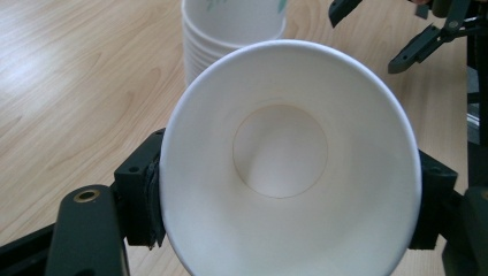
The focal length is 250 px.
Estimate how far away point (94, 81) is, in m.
0.252
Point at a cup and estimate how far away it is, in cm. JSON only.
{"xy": [288, 167], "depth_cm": 12.1}
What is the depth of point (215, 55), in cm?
16.6
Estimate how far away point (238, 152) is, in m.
0.125
